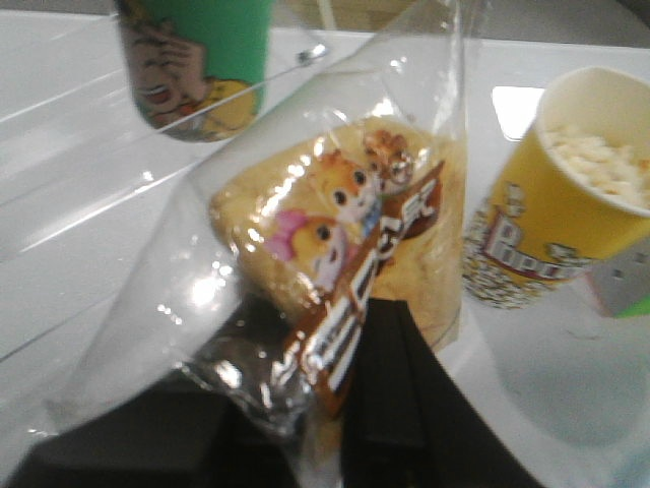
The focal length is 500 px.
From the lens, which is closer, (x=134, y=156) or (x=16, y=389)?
(x=16, y=389)

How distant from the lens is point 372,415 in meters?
0.075

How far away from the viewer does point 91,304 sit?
15.33 inches

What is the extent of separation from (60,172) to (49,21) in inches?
8.47

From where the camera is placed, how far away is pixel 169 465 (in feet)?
0.201

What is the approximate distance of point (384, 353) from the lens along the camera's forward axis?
9.1cm

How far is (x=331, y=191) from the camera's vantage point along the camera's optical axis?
0.112m

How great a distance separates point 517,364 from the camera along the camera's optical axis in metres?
0.409

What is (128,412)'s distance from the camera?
7.6 centimetres

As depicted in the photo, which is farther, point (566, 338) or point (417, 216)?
point (566, 338)

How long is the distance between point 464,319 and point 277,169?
0.349 meters

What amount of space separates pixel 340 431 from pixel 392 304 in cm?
3.1

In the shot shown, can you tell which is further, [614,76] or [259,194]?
[614,76]

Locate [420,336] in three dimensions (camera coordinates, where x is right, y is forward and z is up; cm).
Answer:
(1.9, 10.1, -2.3)

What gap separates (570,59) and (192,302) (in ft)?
2.153

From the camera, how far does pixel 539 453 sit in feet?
1.226

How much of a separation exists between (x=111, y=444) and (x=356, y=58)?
14.5 cm

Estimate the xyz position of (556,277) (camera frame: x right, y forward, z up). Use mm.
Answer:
(167, 364, -40)

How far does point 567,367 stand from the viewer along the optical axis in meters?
0.412

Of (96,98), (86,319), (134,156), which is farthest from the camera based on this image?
(96,98)

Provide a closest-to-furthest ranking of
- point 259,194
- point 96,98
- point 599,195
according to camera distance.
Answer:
point 259,194
point 599,195
point 96,98

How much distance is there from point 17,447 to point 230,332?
0.329 m

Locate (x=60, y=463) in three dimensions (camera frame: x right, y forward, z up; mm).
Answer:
(-33, 63, -30)
